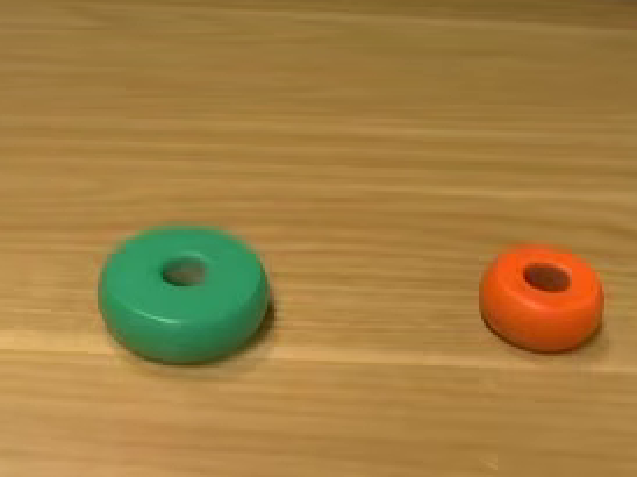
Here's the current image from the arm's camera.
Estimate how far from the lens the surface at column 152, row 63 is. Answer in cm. 47.7 cm
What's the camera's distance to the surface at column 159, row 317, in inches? 11.4 in
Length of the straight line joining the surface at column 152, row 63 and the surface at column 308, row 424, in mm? 256 mm
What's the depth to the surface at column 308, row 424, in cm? 28.4 cm
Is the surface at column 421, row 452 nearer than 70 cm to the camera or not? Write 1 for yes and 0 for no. 1
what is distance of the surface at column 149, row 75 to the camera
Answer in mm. 468 mm
